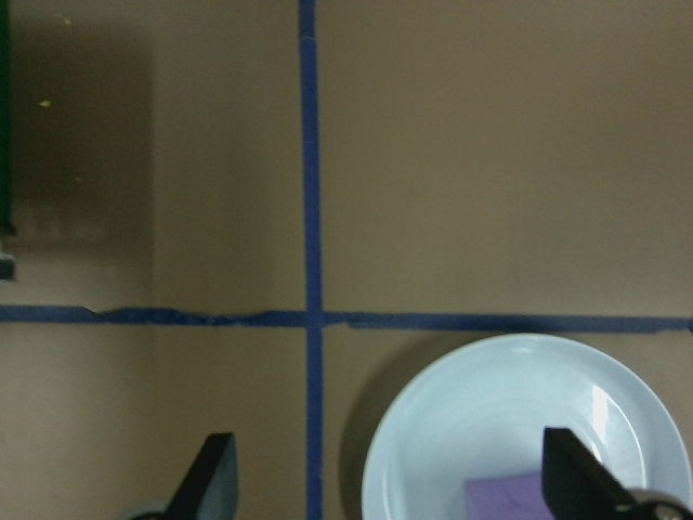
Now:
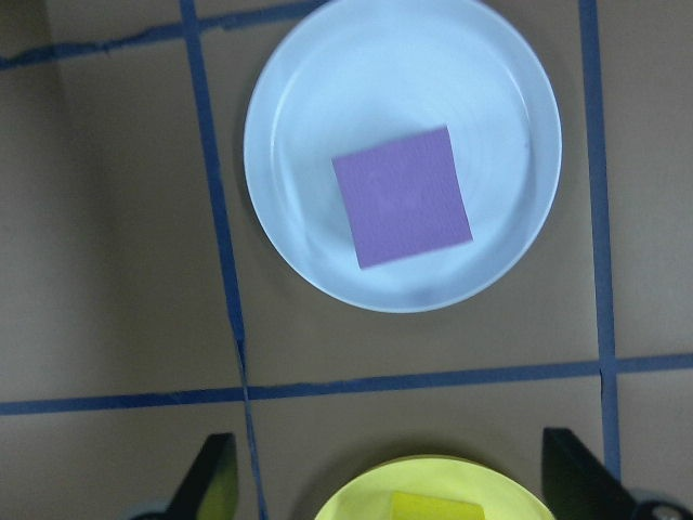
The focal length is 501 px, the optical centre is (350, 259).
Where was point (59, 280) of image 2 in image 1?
out of view
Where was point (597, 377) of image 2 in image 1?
out of view
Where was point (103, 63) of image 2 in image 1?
[209, 338]
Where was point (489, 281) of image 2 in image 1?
out of view
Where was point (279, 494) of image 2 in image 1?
out of view
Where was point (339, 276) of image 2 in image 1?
out of view
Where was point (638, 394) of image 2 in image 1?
out of view
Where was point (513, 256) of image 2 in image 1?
out of view
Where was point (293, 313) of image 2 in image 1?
out of view
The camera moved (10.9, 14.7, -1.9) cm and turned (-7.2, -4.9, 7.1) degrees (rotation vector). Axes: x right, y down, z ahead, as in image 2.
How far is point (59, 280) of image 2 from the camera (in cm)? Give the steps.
In image 1: out of view, so can't triangulate
Depth by eye ≈ 35.6 cm
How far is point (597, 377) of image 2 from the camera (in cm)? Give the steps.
In image 1: out of view, so can't triangulate
Depth by eye ≈ 32.9 cm
